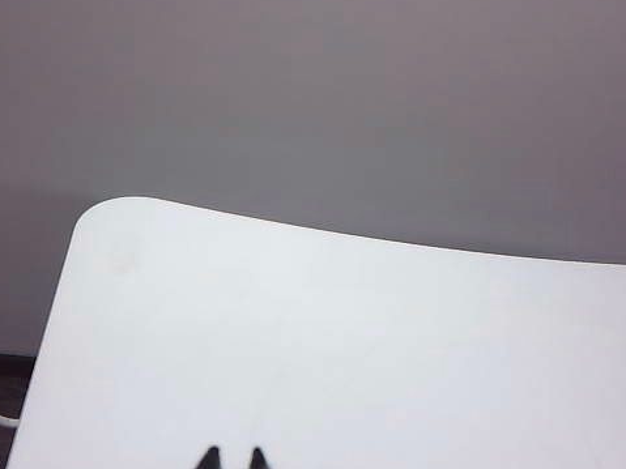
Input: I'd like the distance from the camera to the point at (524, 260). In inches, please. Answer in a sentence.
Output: In camera coordinates, the point at (524, 260) has a depth of 20.5 in.
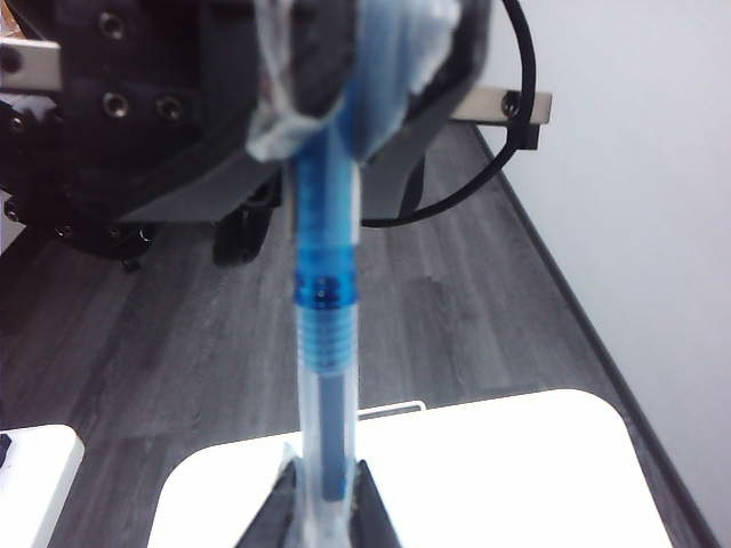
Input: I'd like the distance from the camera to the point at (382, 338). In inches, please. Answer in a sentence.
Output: In camera coordinates, the point at (382, 338) has a depth of 75.3 in.
